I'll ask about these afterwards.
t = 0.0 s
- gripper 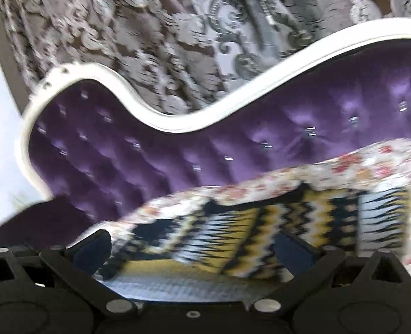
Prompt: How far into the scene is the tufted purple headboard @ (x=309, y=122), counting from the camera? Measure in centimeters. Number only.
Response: 39.7

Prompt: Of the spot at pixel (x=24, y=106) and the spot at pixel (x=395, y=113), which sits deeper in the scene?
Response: spot at pixel (x=24, y=106)

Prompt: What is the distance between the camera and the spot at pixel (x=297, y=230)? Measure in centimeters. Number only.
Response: 24.8

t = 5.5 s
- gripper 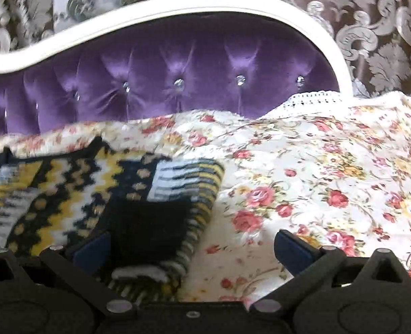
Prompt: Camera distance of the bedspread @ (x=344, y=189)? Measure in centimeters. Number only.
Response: 20.0

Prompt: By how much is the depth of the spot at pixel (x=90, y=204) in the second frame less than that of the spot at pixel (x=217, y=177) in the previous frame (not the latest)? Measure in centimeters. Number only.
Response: 37.1

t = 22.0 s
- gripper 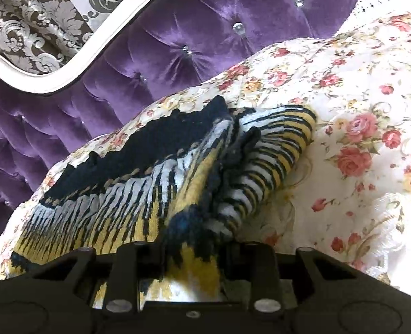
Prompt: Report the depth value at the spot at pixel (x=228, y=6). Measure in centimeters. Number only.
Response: 28.1

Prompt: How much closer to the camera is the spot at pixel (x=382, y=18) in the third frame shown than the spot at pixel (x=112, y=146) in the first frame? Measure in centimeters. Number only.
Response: 45.7

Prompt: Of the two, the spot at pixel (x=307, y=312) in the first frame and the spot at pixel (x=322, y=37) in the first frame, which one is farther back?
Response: spot at pixel (x=322, y=37) in the first frame

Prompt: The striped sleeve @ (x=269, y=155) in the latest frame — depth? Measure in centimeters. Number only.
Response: 13.8

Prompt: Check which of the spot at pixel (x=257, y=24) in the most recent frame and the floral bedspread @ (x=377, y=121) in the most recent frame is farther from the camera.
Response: spot at pixel (x=257, y=24) in the most recent frame

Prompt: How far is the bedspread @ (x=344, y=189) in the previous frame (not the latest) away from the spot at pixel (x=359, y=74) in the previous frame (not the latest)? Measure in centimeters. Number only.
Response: 31.7

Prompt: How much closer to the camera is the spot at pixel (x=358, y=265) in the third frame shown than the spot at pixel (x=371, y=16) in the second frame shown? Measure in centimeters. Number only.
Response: 20.6

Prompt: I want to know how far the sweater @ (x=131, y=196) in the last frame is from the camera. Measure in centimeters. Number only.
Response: 19.7

